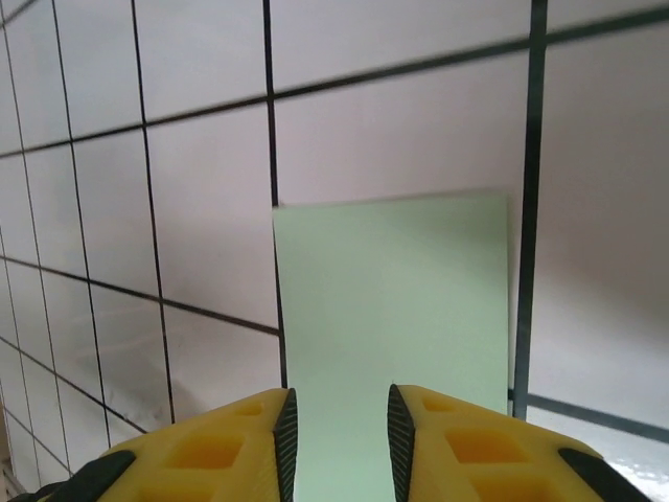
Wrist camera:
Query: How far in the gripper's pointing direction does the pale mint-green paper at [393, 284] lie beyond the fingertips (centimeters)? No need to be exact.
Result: 6 centimeters
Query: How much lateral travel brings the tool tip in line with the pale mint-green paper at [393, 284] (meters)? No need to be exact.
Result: Right: 0.02 meters
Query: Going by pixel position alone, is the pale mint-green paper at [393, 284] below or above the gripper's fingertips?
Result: Above
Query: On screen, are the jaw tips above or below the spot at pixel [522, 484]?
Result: Above
